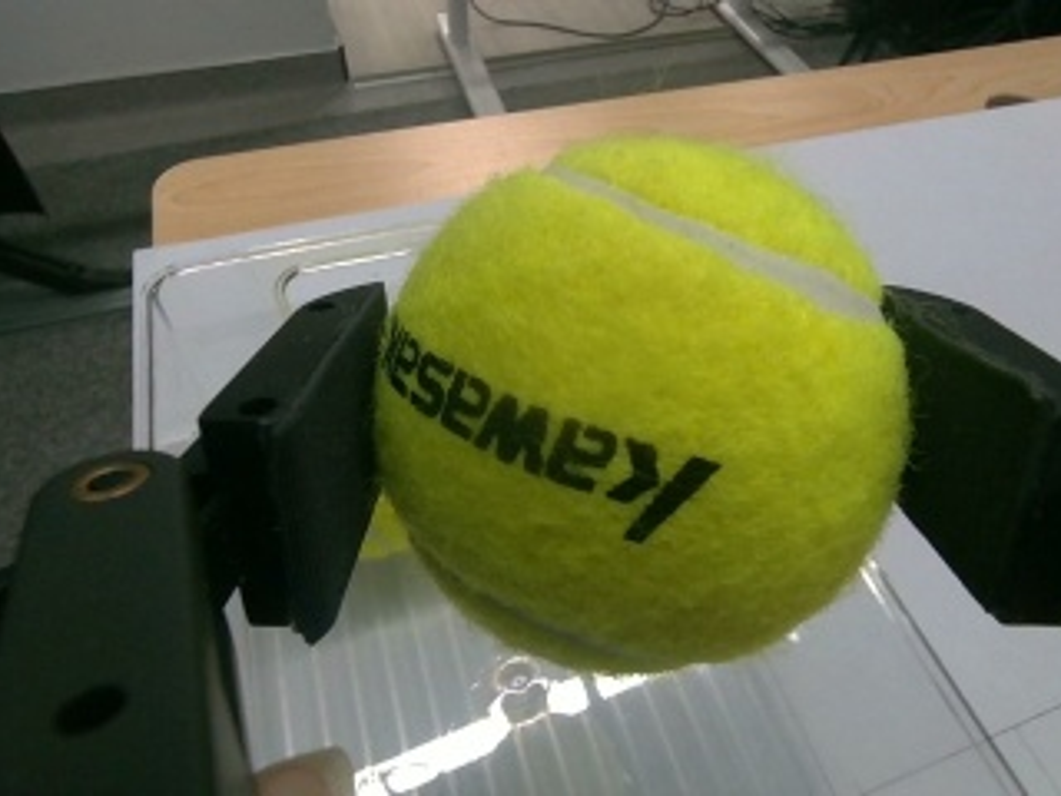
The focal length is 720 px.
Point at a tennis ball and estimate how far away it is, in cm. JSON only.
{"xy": [644, 422], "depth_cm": 7.9}
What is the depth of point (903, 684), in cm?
22.3
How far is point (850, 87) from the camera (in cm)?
50.2
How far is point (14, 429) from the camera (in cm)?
104.2
